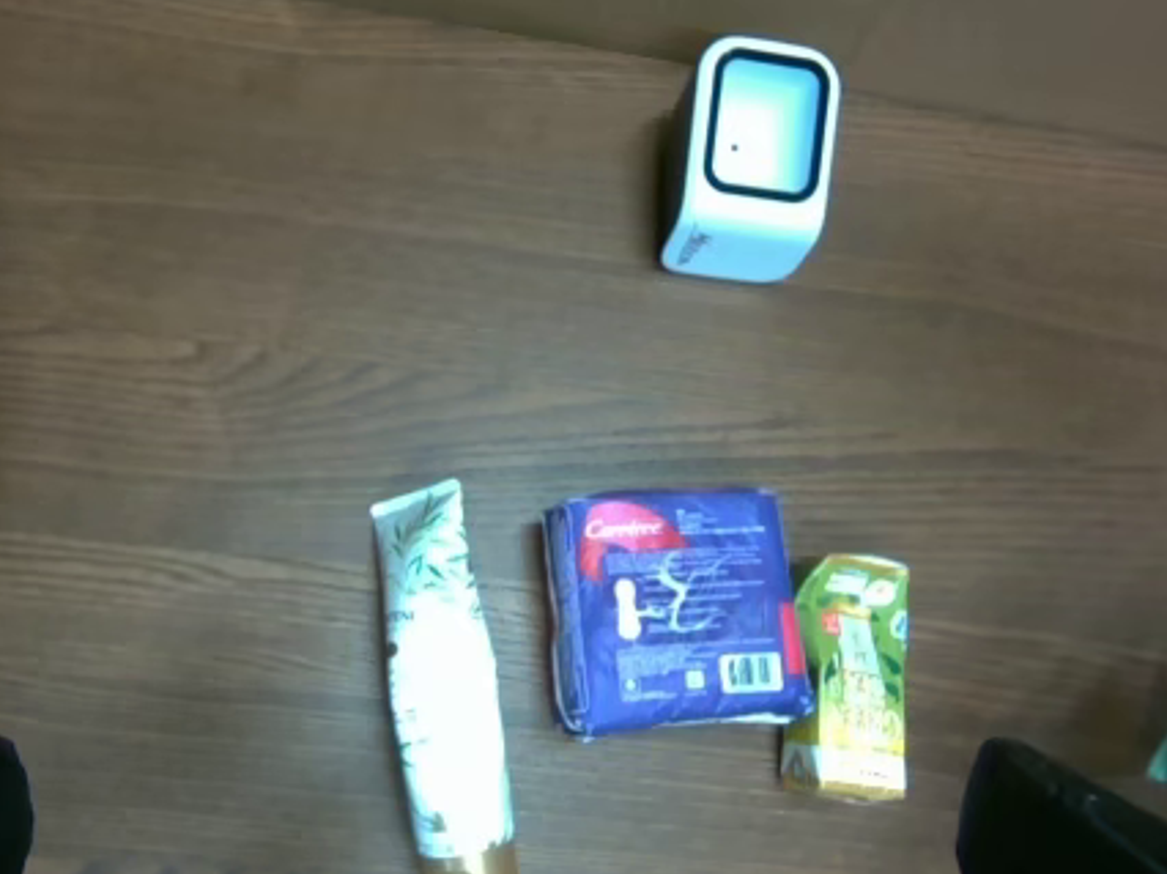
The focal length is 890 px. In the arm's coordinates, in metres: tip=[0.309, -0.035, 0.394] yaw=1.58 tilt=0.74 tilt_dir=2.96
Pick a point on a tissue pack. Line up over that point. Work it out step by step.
Tissue pack: pixel (680, 650)
Going straight down, the gripper lands at: (351, 732)
Error right in the image ≈ 0.164 m
Error up in the image ≈ 0.042 m
Image right, in the arm's axes = (cos(yaw), sin(yaw)) = (cos(1.58), sin(1.58)) = (-0.009, 1.000)
Image up, in the arm's axes = (-sin(yaw), cos(yaw)) = (-1.000, -0.009)
Move = error right · image right + error up · image up = 0.164 · (-0.009, 1.000) + 0.042 · (-1.000, -0.009) = (-0.043, 0.164) m
Goal = tip + move = (0.309, -0.035) + (-0.043, 0.164) = (0.266, 0.129) m
Length of the move = √((-0.043)² + 0.164²) = 0.170 m
Lined up before the move (within 0.02 m)? 0.170 ≥ 0.02, so no
